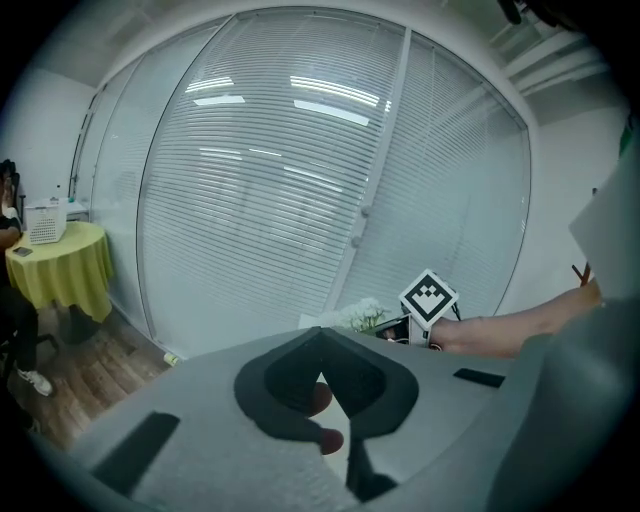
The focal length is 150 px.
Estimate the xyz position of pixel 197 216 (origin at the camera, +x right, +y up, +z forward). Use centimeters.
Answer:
(-49.8, 15.2, 50.2)

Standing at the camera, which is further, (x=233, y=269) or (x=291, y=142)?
(x=233, y=269)

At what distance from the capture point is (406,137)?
1.446 ft

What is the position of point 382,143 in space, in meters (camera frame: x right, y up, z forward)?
(0.215, 0.388, 0.438)

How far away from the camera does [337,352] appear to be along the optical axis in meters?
0.082

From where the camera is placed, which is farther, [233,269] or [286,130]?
[233,269]

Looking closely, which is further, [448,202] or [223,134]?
[448,202]

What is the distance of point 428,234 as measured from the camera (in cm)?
52.2

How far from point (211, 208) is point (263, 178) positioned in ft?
0.787

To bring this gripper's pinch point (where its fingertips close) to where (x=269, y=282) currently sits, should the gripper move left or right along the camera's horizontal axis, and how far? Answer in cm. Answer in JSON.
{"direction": "left", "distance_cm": 20.6}

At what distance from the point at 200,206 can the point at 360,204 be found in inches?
24.14

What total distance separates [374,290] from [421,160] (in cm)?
54.4

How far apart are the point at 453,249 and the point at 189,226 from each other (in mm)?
1130

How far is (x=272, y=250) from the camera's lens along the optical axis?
532 millimetres

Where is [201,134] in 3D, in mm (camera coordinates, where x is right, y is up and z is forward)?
(-491, 493, 423)

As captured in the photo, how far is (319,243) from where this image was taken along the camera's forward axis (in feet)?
1.725

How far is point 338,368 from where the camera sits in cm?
8.2

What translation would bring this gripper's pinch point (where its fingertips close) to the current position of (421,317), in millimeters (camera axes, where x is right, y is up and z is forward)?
(131, -35, 67)

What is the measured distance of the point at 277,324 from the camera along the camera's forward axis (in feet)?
1.963

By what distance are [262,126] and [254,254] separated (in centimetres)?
47.8

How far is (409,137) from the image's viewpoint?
1.443ft

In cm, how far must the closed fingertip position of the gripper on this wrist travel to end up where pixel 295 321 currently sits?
54.6

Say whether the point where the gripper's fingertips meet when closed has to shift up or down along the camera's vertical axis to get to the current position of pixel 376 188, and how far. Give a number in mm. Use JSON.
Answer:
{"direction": "up", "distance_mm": 277}

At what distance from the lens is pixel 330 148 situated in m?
0.453

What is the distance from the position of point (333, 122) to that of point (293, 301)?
0.684 meters
